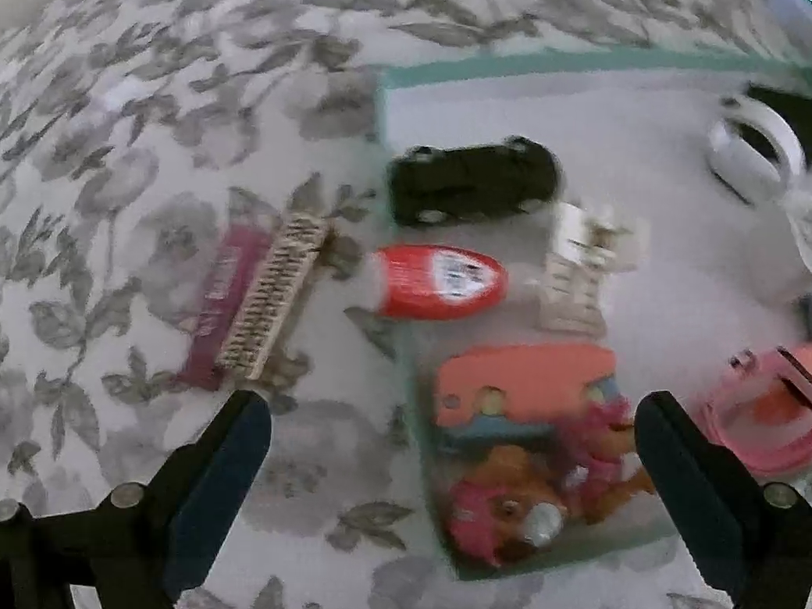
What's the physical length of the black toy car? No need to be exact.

3 inches.

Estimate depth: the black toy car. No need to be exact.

8 inches.

